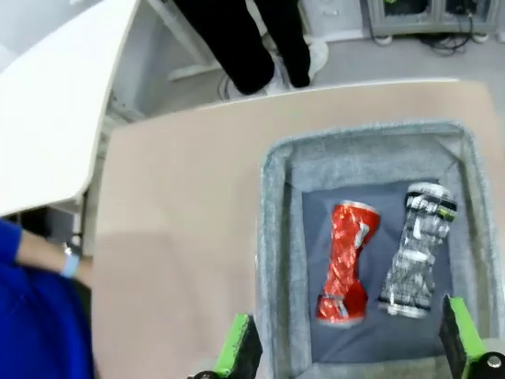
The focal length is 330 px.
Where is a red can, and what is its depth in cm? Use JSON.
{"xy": [343, 273], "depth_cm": 32.3}
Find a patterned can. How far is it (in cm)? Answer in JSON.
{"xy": [417, 250], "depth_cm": 30.9}
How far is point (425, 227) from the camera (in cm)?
31.1
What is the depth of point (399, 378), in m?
0.320
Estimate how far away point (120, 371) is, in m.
0.414
